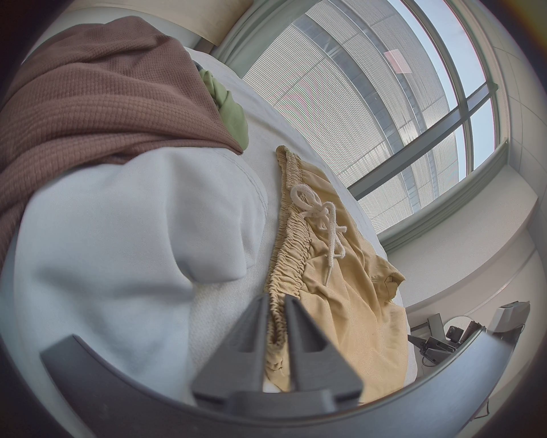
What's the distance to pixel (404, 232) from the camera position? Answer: 135.3 centimeters
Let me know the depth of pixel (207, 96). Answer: 10.5 centimeters
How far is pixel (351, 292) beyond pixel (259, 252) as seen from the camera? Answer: 6.9 centimeters
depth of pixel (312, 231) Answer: 15.4 centimeters
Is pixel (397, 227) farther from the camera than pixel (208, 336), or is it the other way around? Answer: pixel (397, 227)
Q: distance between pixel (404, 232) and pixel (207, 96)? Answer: 203.1 centimeters
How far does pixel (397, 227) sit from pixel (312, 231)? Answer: 179.6 centimeters
